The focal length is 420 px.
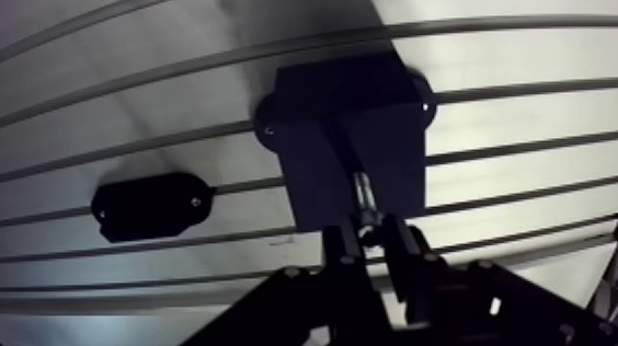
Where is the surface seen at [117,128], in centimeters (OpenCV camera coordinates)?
(-13.4, -3.2, 27.4)

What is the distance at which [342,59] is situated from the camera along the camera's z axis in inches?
9.74

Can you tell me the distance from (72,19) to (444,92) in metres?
0.250

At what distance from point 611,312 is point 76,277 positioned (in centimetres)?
61.5

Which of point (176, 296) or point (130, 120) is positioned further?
point (176, 296)

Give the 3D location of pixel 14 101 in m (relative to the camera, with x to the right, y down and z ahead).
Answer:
(-0.219, -0.056, 0.254)

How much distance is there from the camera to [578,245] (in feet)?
1.165

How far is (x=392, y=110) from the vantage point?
19.5 centimetres

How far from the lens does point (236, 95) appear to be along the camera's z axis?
264 millimetres

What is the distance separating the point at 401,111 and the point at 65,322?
1.434 feet

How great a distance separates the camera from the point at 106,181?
30.3 centimetres

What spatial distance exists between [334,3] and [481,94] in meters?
0.119

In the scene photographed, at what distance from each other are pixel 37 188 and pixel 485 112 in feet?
1.181

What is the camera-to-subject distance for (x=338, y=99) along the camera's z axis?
0.689 ft

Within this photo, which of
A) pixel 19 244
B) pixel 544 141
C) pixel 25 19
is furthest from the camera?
pixel 19 244

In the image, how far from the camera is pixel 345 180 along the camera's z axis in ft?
0.715

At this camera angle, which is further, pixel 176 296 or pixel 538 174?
pixel 176 296

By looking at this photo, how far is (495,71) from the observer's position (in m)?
0.254

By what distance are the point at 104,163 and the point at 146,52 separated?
0.101 m

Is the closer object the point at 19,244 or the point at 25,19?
the point at 25,19

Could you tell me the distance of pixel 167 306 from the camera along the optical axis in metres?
0.387

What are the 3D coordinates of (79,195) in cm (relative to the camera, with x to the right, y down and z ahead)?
(-18.9, 1.7, 31.0)

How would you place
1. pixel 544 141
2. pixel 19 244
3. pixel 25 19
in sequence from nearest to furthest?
pixel 25 19
pixel 544 141
pixel 19 244
